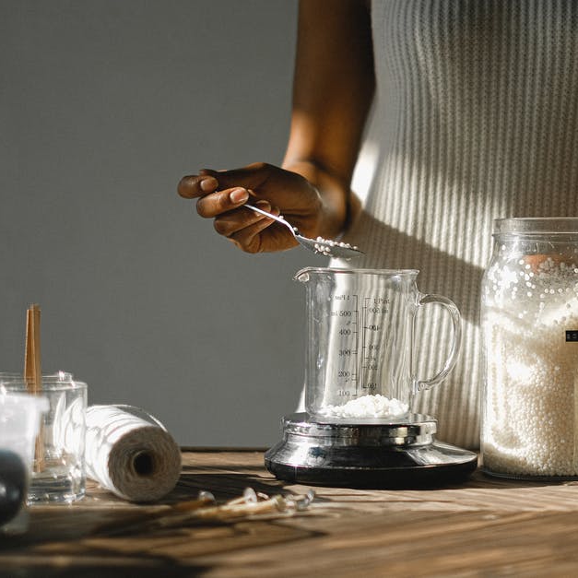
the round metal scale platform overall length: 19 cm
